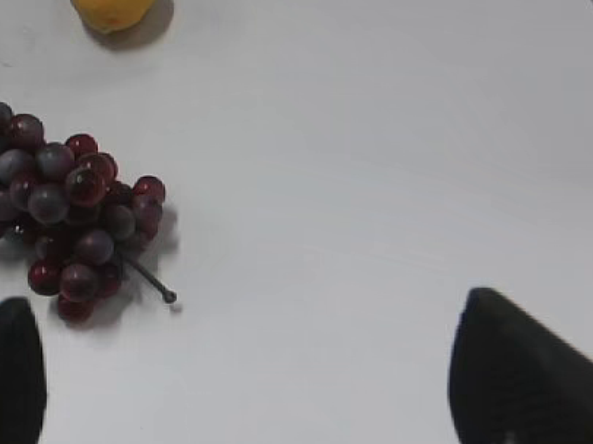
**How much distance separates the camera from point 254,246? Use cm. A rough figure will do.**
39 cm

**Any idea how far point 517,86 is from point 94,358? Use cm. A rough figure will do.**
31 cm

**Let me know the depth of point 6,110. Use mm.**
347 mm

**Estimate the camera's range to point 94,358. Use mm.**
343 mm

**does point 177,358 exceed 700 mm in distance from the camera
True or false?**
false

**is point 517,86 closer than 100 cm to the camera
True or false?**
true

